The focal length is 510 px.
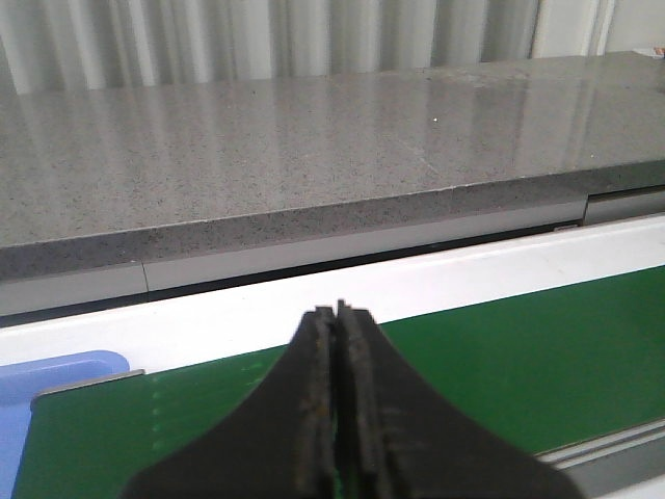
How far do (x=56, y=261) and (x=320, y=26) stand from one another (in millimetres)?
708

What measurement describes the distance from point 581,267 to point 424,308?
209 mm

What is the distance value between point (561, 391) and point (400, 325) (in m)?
0.129

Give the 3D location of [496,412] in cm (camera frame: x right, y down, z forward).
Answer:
(11.3, 12.8, 35.5)

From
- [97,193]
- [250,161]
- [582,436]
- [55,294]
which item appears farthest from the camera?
[250,161]

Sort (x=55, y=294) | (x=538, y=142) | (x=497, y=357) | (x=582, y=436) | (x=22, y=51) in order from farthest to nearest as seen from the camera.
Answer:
(x=22, y=51), (x=538, y=142), (x=55, y=294), (x=497, y=357), (x=582, y=436)

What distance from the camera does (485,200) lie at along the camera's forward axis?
25.48 inches

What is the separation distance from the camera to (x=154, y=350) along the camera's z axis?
0.510 metres

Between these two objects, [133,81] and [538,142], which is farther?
[133,81]

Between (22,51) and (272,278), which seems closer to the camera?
(272,278)

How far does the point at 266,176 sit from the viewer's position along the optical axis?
0.649 m

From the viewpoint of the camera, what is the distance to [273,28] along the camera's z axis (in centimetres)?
101.3

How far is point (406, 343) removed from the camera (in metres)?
0.415

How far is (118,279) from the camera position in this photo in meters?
0.563

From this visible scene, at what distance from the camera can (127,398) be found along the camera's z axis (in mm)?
370

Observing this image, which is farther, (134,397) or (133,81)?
(133,81)

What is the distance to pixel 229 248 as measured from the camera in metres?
0.575

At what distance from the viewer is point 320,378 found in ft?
0.270

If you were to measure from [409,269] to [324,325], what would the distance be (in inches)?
20.77

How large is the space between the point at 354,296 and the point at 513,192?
25.2 centimetres

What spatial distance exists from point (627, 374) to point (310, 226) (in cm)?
33.9

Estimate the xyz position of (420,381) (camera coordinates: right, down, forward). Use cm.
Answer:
(1.4, 2.5, 8.1)

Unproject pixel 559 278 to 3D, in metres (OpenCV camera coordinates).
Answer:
(0.264, 0.060, 0.599)
